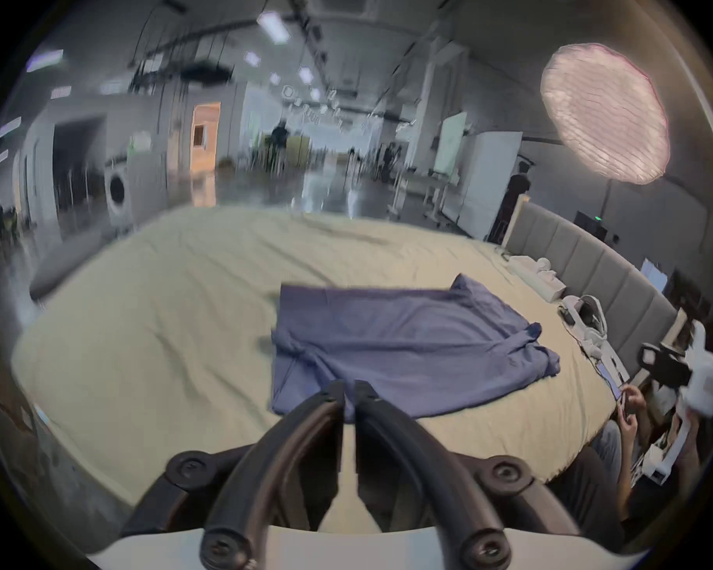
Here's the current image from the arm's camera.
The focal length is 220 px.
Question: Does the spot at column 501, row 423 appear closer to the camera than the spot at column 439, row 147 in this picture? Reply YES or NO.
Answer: YES

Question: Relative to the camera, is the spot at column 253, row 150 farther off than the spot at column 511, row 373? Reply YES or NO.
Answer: YES

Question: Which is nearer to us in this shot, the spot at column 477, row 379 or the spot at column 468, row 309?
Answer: the spot at column 477, row 379

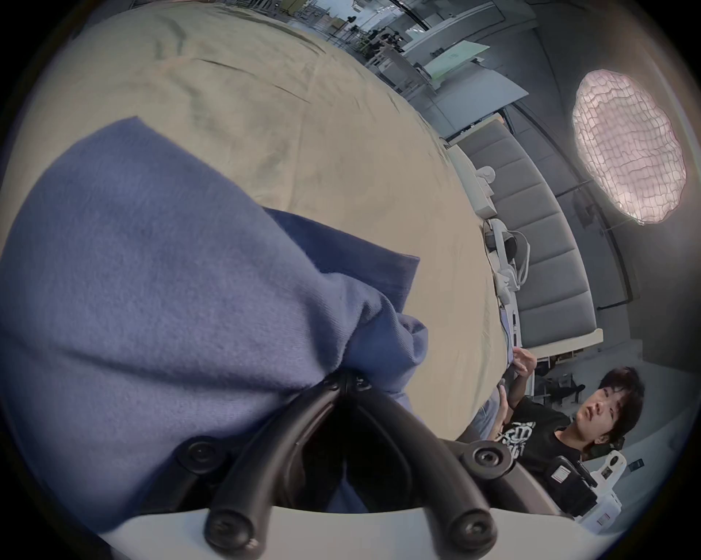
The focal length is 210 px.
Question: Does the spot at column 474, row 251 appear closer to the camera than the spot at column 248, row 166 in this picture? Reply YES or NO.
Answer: NO

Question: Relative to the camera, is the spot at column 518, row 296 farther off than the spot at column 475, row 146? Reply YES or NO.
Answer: NO

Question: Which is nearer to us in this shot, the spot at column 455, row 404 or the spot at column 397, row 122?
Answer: the spot at column 455, row 404

